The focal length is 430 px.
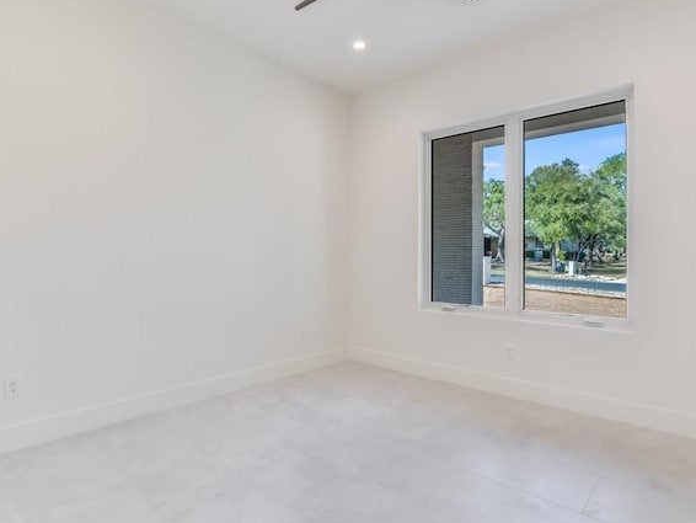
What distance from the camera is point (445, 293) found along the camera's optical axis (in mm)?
4078

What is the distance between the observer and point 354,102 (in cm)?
459

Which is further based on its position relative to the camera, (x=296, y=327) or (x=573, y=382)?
(x=296, y=327)

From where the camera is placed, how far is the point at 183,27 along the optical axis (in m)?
3.19

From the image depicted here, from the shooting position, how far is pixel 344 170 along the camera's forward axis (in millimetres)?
4592

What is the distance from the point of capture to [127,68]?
2908 millimetres

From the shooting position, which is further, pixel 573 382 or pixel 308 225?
pixel 308 225

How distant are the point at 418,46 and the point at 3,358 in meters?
3.65

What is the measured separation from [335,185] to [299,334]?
1.58 metres

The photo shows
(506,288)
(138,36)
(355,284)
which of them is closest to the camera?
(138,36)

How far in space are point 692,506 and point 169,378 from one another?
10.3 feet

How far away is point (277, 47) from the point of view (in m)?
3.57

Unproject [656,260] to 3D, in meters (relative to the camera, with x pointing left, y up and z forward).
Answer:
(-2.03, 0.01, 2.84)

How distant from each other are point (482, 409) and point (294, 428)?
1.40 meters

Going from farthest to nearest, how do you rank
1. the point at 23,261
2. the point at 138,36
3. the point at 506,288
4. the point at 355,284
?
1. the point at 355,284
2. the point at 506,288
3. the point at 138,36
4. the point at 23,261

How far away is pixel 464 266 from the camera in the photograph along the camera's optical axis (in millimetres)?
3946

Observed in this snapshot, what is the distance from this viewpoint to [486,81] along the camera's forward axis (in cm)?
359

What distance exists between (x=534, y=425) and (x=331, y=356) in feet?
6.87

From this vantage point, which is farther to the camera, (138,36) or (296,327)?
(296,327)

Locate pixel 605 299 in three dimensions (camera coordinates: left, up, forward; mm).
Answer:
(-1890, -278, 3164)

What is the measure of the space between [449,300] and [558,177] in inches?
55.9

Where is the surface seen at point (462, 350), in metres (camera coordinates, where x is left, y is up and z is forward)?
(-1.01, -0.77, 3.77)

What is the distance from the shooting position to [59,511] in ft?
6.17
